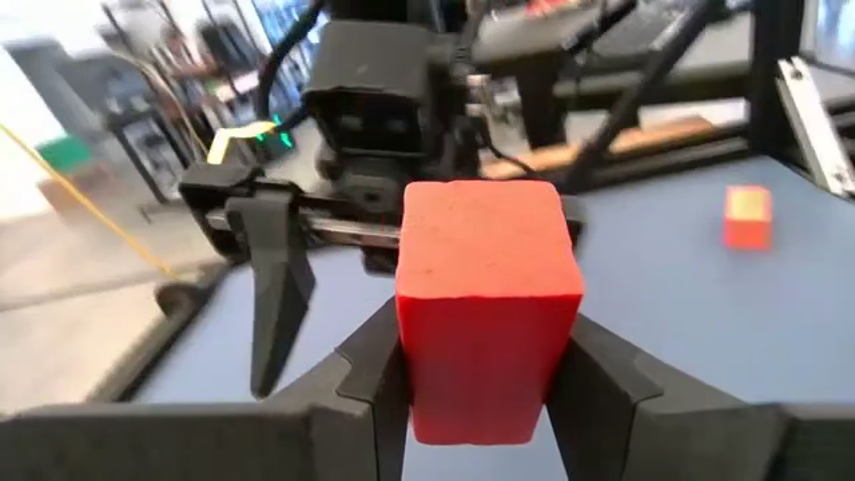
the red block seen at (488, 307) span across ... 3.0 cm.
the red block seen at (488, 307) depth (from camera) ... 7.1 cm.
